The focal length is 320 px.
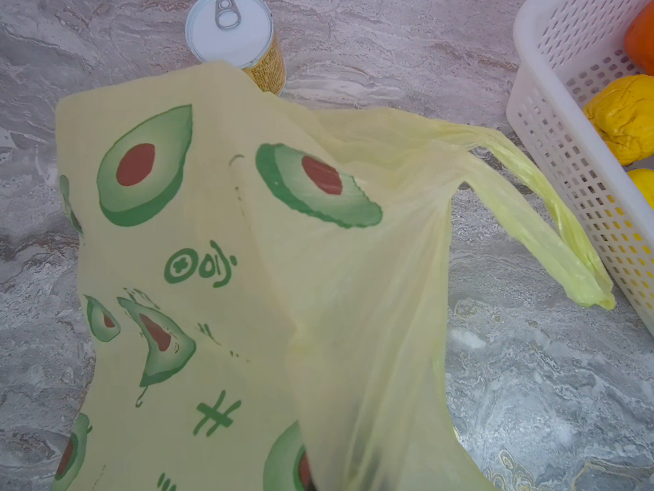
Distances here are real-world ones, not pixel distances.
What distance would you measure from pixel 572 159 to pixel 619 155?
72 mm

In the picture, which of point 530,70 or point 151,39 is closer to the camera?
point 530,70

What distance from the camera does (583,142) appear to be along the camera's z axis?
206 mm

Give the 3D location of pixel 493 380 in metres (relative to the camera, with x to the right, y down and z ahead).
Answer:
(0.153, 0.116, 0.283)

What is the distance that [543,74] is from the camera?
0.698 ft

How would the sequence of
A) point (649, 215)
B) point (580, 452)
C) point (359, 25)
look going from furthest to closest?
point (359, 25) > point (580, 452) > point (649, 215)

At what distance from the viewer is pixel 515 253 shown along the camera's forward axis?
29.7 cm

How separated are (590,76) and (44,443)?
62.0 centimetres

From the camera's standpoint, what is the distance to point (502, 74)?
12.63 inches

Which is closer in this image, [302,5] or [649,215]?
[649,215]

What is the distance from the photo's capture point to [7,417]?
30.6 centimetres

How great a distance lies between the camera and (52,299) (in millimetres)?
317

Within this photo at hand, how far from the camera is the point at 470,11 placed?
13.05 inches

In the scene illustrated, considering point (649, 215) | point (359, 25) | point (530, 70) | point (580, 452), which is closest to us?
point (649, 215)

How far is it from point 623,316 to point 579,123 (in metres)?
0.194

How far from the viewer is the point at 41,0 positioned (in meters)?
0.361

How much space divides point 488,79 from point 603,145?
0.156 meters

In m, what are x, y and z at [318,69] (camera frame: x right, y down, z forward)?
(-0.008, -0.172, 0.332)

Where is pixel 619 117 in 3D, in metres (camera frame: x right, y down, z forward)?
(0.260, -0.106, 0.262)

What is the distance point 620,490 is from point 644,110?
1.016 feet

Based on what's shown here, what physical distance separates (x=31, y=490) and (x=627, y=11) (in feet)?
2.273

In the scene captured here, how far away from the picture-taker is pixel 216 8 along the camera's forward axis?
28.0 centimetres

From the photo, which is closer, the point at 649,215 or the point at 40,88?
the point at 649,215
